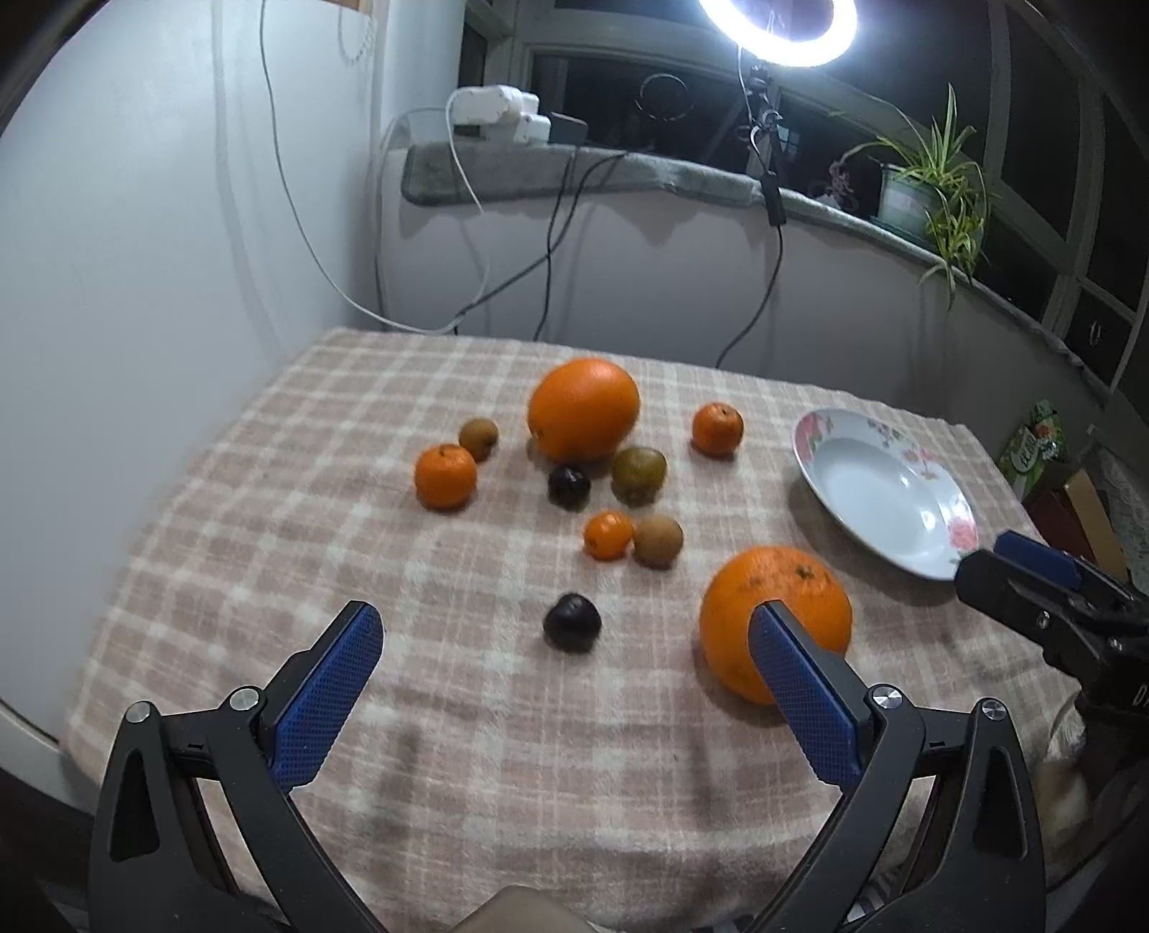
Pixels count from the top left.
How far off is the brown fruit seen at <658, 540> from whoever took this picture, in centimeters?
That's 21.8 centimeters.

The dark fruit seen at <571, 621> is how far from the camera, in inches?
It's 7.1 inches away.

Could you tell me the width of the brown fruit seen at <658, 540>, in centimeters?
Approximately 2.6 centimeters.

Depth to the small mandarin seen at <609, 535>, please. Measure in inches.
The small mandarin seen at <609, 535> sits about 8.8 inches away.

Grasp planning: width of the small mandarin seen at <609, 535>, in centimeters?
Around 2.6 centimeters across.

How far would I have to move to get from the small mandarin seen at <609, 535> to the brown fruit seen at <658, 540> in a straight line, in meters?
Best guess: 0.025 meters.

